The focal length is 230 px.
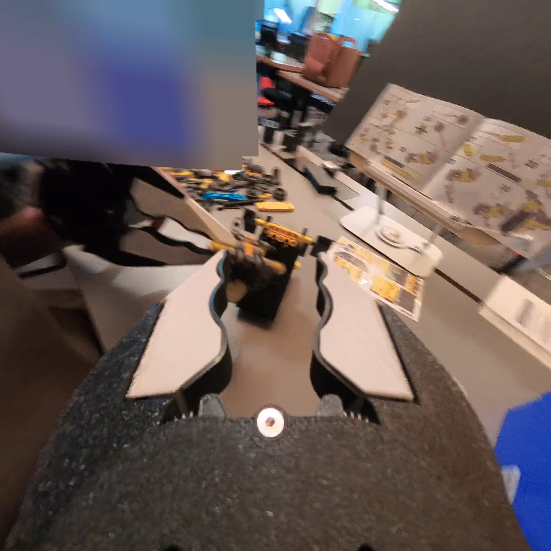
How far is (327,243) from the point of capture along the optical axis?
0.989 ft

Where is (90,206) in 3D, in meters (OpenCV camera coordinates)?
(-0.150, -0.056, 0.187)

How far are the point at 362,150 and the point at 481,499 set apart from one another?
541mm

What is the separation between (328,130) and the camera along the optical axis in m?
0.52

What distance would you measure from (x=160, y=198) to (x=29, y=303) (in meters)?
0.17

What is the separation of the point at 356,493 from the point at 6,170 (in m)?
0.22

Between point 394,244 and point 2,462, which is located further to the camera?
point 394,244

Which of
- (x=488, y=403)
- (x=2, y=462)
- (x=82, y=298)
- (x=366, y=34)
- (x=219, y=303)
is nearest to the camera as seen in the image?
(x=219, y=303)

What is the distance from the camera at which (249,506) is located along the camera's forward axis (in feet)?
0.13

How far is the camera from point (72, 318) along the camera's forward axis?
0.27 meters

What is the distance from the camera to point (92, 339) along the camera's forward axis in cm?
26.5

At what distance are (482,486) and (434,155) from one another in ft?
1.57

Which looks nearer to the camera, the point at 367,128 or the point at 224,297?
the point at 224,297

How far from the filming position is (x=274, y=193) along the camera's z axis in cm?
55.9

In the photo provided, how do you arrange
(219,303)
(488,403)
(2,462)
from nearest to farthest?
(219,303) → (2,462) → (488,403)

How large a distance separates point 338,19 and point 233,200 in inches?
260.50

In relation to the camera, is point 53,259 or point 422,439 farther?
point 53,259

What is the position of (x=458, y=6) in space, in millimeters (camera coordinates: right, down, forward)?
(296, -434, 373)

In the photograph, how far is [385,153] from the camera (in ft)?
1.46

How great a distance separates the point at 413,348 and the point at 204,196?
488 mm

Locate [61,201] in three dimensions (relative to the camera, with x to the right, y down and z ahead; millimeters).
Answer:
(-170, -59, 183)

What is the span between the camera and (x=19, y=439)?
0.17 meters

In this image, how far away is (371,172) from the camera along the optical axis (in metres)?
0.46
